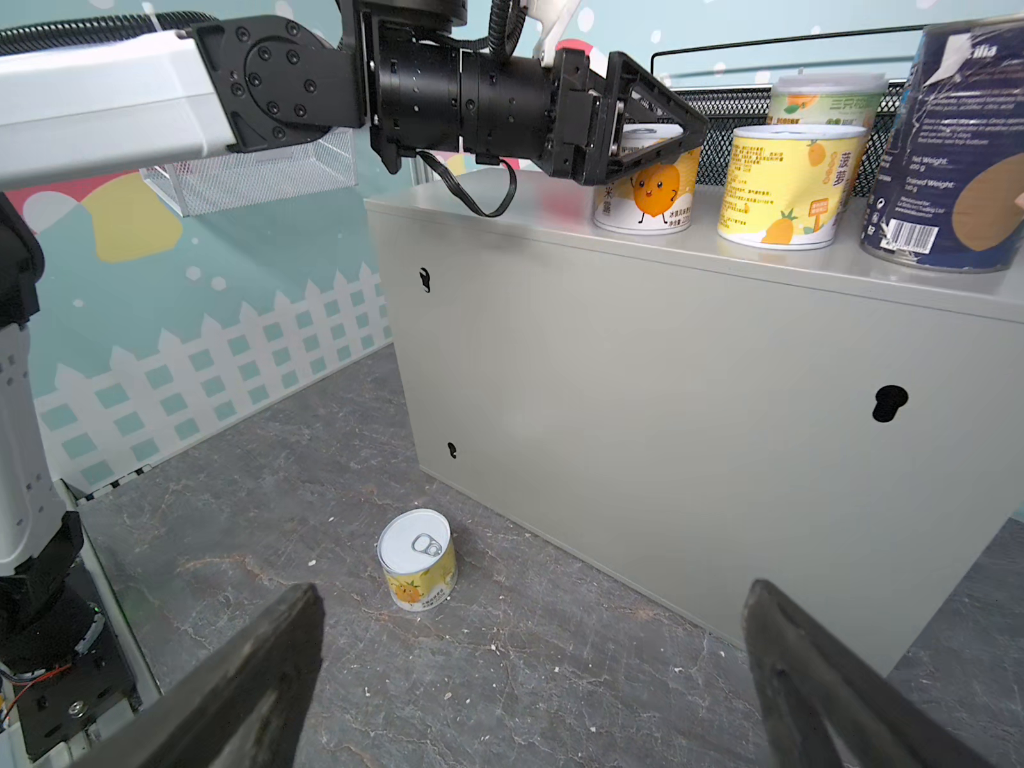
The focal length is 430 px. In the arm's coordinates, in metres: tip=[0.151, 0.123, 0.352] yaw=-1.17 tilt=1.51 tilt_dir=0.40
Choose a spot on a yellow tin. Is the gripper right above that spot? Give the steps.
Yellow tin: at (792, 164)
Spot straight below the gripper: below the image
Gap right in the image ≈ 0.160 m
Gap up in the image ≈ 0.220 m
Image right, in the arm's axes = (cos(yaw), sin(yaw)) = (cos(-1.17), sin(-1.17)) = (0.390, -0.921)
Image up, in the arm's axes = (-sin(yaw), cos(yaw)) = (0.921, 0.390)
Move = gap right · image right + gap up · image up = 0.160 · (0.390, -0.921) + 0.220 · (0.921, 0.390) = (0.265, -0.062) m
New position = tip + move = (0.151, 0.123) + (0.265, -0.062) = (0.416, 0.061) m
Distance to move = √(0.265² + (-0.062)²) = 0.272 m
Lined up (within 0.02 m)? 0.272 ≥ 0.02, so no
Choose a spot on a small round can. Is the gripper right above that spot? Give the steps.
Small round can: at (416, 555)
Spot straight below the gripper: below the image
Gap right in the image ≈ -0.118 m
Gap up in the image ≈ 0.234 m
Image right, in the arm's axes = (cos(yaw), sin(yaw)) = (cos(-1.17), sin(-1.17)) = (0.390, -0.921)
Image up, in the arm's axes = (-sin(yaw), cos(yaw)) = (0.921, 0.390)
Move = gap right · image right + gap up · image up = -0.118 · (0.390, -0.921) + 0.234 · (0.921, 0.390) = (0.169, 0.200) m
New position = tip + move = (0.151, 0.123) + (0.169, 0.200) = (0.320, 0.323) m
Distance to move = √(0.169² + 0.200²) = 0.262 m
Lined up (within 0.02 m)? 0.262 ≥ 0.02, so no
